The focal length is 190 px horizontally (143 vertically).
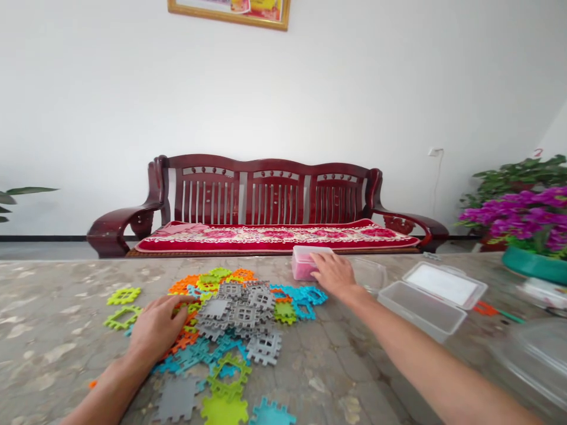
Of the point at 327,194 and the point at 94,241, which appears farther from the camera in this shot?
the point at 327,194

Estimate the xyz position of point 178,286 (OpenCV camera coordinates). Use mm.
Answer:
(-258, 241, 441)

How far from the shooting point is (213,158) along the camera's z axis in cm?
127.6

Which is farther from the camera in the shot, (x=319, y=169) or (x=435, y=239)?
(x=319, y=169)

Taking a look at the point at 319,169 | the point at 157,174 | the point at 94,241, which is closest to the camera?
the point at 94,241

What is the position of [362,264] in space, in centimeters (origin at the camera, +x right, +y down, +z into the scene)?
(22.9, 20.4, 57.3)

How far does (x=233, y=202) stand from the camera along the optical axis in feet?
4.43

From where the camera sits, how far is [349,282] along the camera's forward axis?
1.368ft

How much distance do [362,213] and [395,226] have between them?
27.3cm

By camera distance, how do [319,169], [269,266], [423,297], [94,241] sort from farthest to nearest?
[319,169]
[94,241]
[269,266]
[423,297]

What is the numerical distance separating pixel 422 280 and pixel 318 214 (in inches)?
42.05

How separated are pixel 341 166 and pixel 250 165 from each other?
73.2 cm

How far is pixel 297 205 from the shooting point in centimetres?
147.7

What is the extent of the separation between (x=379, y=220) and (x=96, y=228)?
1.77 meters

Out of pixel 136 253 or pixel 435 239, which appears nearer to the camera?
pixel 136 253

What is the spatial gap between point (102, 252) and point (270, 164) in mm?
1161

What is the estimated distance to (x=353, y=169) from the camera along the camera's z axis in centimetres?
158.8

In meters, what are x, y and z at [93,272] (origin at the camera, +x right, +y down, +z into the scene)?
(-0.530, 0.224, 0.477)

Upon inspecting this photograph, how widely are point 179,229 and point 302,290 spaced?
97.9cm

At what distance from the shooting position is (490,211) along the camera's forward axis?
0.70m

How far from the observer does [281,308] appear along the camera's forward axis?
0.41m

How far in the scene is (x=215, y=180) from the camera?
1.31m

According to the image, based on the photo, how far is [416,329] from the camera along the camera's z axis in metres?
0.29
